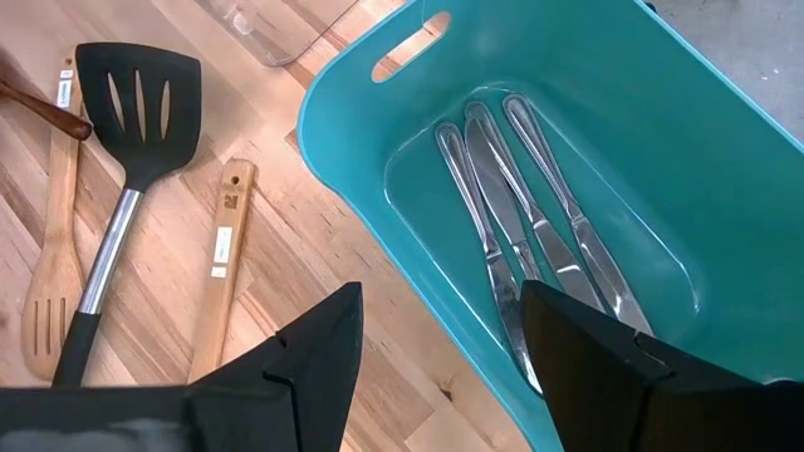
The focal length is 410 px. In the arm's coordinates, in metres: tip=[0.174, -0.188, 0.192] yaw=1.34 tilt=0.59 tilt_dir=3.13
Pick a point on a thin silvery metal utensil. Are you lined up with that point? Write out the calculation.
Thin silvery metal utensil: pixel (447, 133)
Spot straight below the gripper: (463, 309)
Gap right in the image ≈ -0.008 m
Gap up in the image ≈ 0.138 m
Image right, in the arm's axes = (cos(yaw), sin(yaw)) = (cos(1.34), sin(1.34)) = (0.229, 0.973)
Image up, in the arm's axes = (-sin(yaw), cos(yaw)) = (-0.973, 0.229)
Move = gap right · image right + gap up · image up = -0.008 · (0.229, 0.973) + 0.138 · (-0.973, 0.229) = (-0.136, 0.024) m
New position = tip + move = (0.174, -0.188) + (-0.136, 0.024) = (0.038, -0.164) m
Length of the move = √((-0.136)² + 0.024²) = 0.138 m
Lined up (within 0.02 m)? 0.138 ≥ 0.02, so no
